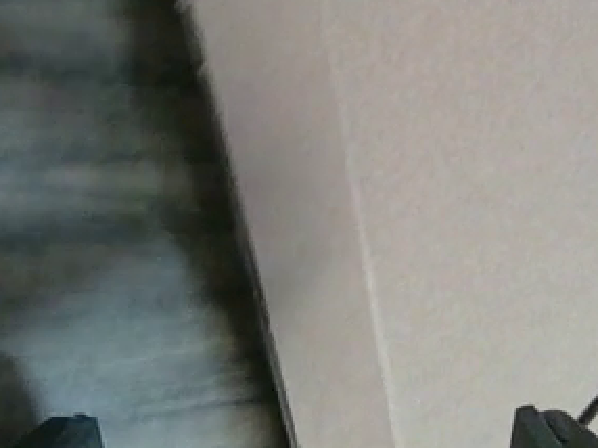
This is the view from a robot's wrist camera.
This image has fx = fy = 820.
So how far is point x=210, y=308 from point x=78, y=153? I need it in meters. Use a full sentence.

The Euclidean distance from point x=210, y=308 to point x=78, y=153 measures 0.031 meters.

I'd like the distance from the camera to point x=15, y=428. I need it in meters. Use a full sentence.

Point x=15, y=428 appears at a camera distance of 0.097 meters.

Checking: how far is point x=281, y=130 from my camera right now? I need it in meters. Use a full sentence.

The photo places point x=281, y=130 at a depth of 0.118 meters.

